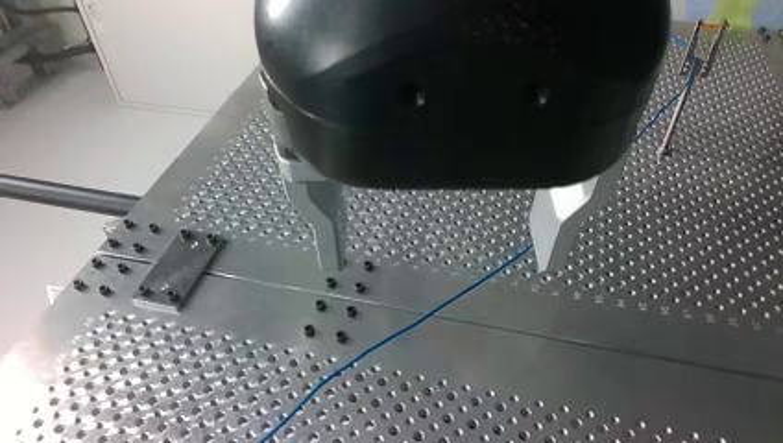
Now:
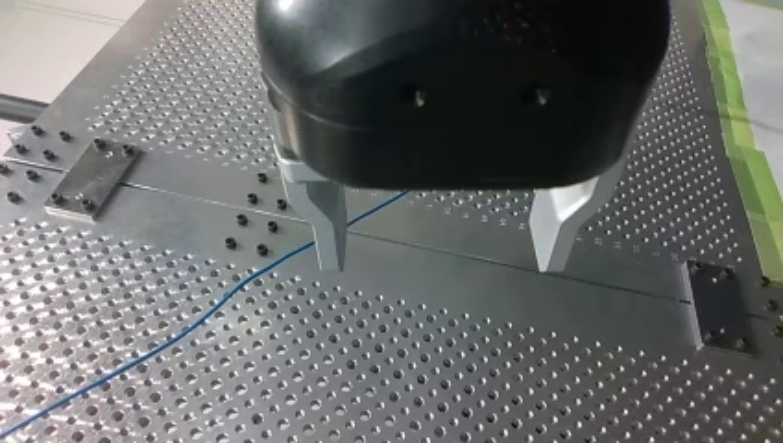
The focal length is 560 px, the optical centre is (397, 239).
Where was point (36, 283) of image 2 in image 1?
[121, 377]
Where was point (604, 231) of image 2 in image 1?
[717, 307]
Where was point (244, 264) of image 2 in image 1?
[323, 353]
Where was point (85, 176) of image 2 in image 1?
[172, 267]
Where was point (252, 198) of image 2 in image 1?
[330, 282]
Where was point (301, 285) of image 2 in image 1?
[382, 374]
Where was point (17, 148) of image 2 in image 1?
[110, 242]
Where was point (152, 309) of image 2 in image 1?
[231, 403]
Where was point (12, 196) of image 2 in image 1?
[103, 290]
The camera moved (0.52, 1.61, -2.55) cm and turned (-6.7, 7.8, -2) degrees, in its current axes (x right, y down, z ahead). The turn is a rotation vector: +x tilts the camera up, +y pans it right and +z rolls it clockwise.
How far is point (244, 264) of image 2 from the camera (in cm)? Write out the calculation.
Same point in image 1: (323, 353)
Lens distortion: small
Without the rotation = (323, 353) rotated by (6.7, -7.8, 2) degrees = (242, 284)
Disparity in y = 284 − 264 = 20 px
Pixels from centre = 284 − 239 = 45 px
Depth = (focal length × move down − pixels from centre × move ahead) ÷ disparity = (560 × 1.61 − 45 × (-2.55)) ÷ 20 = (901.6 − (-114.75)) ÷ 20 = 1016.35 ÷ 20 = 50.8 cm
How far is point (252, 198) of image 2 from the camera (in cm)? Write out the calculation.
Same point in image 1: (330, 282)
Lens distortion: small
Without the rotation = (330, 282) rotated by (6.7, -7.8, 2) degrees = (251, 213)
Disparity in y = 213 − 198 = 15 px
Pixels from centre = 213 − 239 = -26 px
Depth = (focal length × move down − pixels from centre × move ahead) ÷ disparity = (560 × 1.61 − (-26) × (-2.55)) ÷ 15 = (901.6 − 66.3) ÷ 15 = 835.3 ÷ 15 = 55.7 cm
